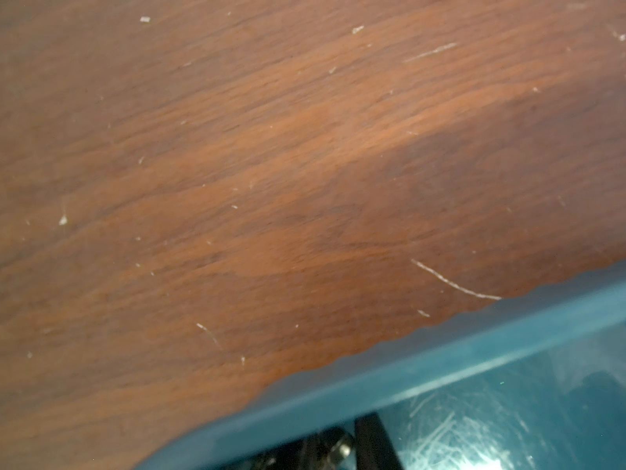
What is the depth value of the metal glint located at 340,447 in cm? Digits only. 8.8
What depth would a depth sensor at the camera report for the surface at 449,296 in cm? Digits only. 10.2
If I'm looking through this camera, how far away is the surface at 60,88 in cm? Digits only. 13.3
